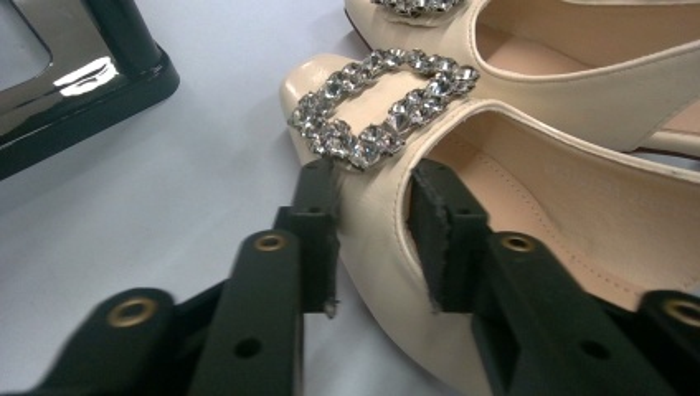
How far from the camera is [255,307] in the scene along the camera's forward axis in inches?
2.29

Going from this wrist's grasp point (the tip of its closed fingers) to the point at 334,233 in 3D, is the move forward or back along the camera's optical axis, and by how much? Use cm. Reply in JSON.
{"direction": "back", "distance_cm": 2.7}

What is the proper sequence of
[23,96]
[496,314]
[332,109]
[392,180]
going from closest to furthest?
[496,314] < [392,180] < [332,109] < [23,96]

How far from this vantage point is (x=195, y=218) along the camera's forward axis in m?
0.134

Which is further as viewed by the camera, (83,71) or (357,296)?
(83,71)

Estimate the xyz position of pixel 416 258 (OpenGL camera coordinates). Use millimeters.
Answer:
(17, -15, -91)

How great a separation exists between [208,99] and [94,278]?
0.086 m

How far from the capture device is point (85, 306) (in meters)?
0.117

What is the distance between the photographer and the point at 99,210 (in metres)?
0.133

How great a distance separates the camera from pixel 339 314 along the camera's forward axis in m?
0.122

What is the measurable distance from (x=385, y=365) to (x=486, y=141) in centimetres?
8.8

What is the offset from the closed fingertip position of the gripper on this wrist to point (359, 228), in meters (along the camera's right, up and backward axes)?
(-0.007, -0.006, 0.014)

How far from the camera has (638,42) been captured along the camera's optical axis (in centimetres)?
14.2

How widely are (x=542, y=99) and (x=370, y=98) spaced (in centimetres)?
5.7

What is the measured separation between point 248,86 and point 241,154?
3.9 cm

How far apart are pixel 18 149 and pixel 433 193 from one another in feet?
0.501

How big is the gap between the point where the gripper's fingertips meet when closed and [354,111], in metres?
0.031

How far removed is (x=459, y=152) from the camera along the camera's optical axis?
14.7 cm

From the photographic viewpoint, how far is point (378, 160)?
0.329ft

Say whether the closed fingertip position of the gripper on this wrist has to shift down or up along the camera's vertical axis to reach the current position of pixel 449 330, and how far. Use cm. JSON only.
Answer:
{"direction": "down", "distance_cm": 3.1}

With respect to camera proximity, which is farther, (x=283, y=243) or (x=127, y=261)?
(x=127, y=261)

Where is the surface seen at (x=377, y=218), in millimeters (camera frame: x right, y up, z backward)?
(7, -5, -94)

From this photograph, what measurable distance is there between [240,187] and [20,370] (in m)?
0.086

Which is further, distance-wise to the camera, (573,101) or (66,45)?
(66,45)

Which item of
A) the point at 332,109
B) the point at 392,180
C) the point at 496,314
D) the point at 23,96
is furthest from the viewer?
the point at 23,96

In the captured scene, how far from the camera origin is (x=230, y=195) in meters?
0.140

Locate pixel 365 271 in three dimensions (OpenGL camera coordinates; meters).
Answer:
(0.004, -0.020, -0.099)
